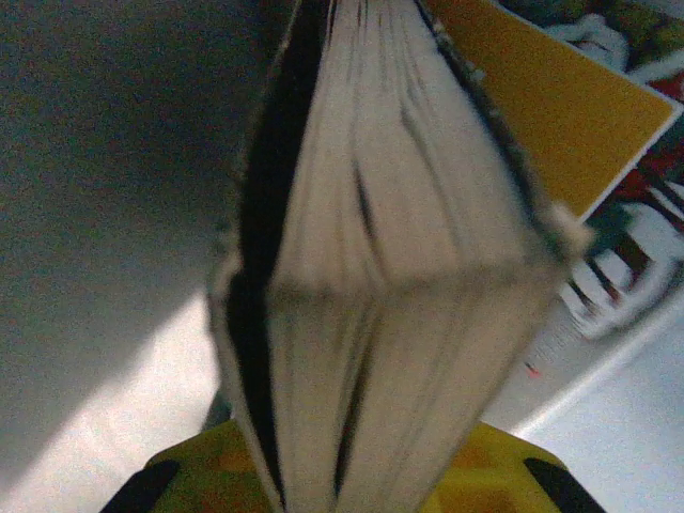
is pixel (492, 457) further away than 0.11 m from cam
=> no
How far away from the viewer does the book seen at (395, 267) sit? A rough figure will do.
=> 0.05 m
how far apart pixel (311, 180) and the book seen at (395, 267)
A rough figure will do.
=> 0.02 m
